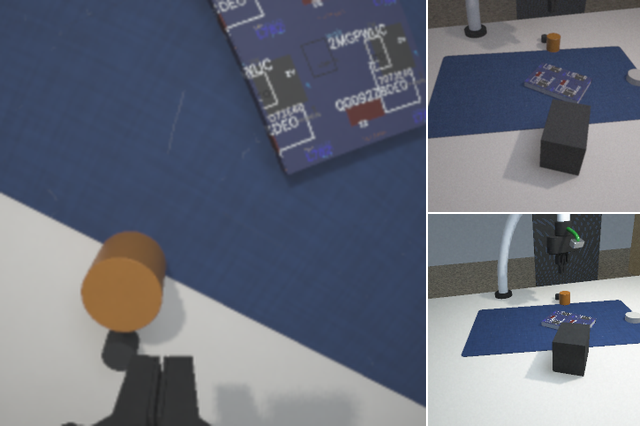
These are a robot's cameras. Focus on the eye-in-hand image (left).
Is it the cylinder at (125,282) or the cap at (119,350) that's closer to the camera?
The cylinder
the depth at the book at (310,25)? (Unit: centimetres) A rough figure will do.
23 cm
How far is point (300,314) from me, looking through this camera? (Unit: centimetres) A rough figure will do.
30 cm
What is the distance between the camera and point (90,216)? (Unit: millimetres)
273 mm
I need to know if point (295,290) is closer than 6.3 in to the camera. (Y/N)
N
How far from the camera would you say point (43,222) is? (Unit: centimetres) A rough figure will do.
27 cm
